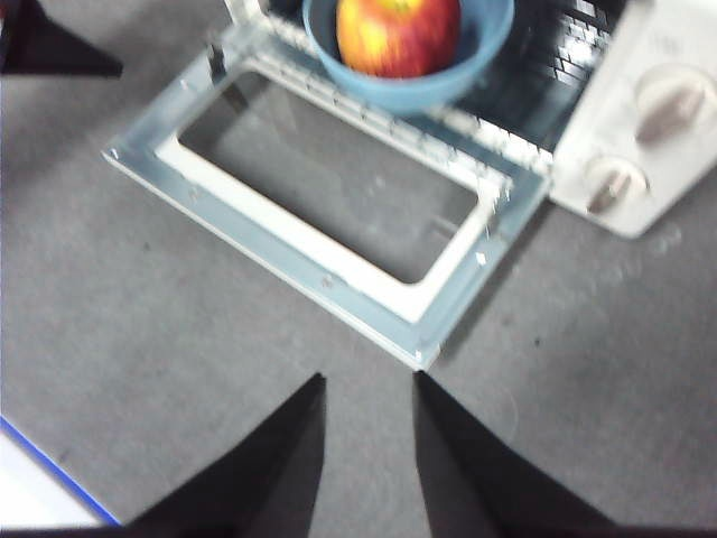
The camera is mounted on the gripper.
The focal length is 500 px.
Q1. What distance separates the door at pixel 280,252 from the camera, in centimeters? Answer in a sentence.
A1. The camera sees the door at pixel 280,252 at a depth of 35 cm.

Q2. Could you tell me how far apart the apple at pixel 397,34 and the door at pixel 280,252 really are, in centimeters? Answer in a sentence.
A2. As the crow flies, the apple at pixel 397,34 to the door at pixel 280,252 is 16 cm.

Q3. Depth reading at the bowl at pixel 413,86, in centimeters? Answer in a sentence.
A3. The bowl at pixel 413,86 sits 30 cm from the camera.

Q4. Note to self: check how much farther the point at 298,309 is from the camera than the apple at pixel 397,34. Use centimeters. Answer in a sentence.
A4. The depth of the point at 298,309 exceeds that of the apple at pixel 397,34 by 7 cm.

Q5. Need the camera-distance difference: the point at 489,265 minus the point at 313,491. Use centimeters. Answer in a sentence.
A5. The point at 489,265 sits deeper in the scene than the point at 313,491, by 24 cm.

